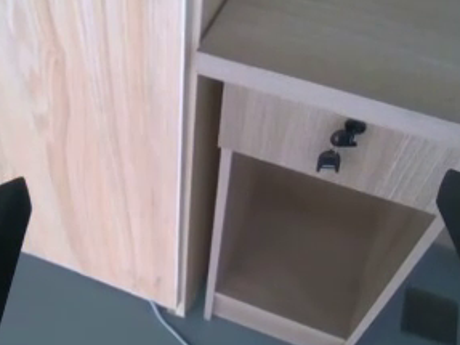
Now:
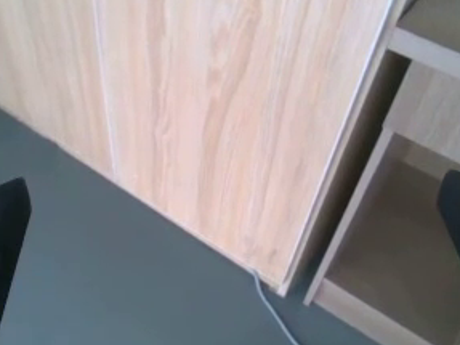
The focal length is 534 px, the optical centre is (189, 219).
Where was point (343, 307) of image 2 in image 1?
[243, 315]
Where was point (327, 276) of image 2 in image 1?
[218, 291]
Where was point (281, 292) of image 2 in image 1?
[179, 313]
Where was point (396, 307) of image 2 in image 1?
[291, 305]
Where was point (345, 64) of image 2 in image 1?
[162, 94]
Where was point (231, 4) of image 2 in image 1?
[32, 48]
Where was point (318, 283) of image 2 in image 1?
[211, 298]
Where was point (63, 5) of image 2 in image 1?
out of view
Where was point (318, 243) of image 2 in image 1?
[200, 260]
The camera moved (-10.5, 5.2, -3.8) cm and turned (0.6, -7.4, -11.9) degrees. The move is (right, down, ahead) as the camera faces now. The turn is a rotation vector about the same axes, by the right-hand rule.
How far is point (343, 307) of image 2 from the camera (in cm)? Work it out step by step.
Same point in image 1: (243, 315)
Lens distortion: small
Without the rotation = (243, 315) rotated by (-0.6, 7.4, 11.9) degrees = (291, 339)
Disparity in x = 291 - 343 = -52 px
Pixels from centre = 291 - 189 = 102 px
Depth = (focal length × move right - pixels from centre × move ahead) / disparity = (534 × (-10.5) - 102 × (-3.8)) / (-52) = (-5607 - (-387.6)) / (-52) = -5219.4 / (-52) = 100.4 cm
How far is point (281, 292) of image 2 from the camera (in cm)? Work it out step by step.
Same point in image 1: (179, 313)
Lens distortion: small
Without the rotation = (179, 313) rotated by (-0.6, 7.4, 11.9) degrees = (228, 322)
Disparity in x = 228 - 281 = -53 px
Pixels from centre = 228 - 189 = 39 px
Depth = (focal length × move right - pixels from centre × move ahead) / disparity = (534 × (-10.5) - 39 × (-3.8)) / (-53) = (-5607 - (-148.2)) / (-53) = -5458.8 / (-53) = 103.0 cm
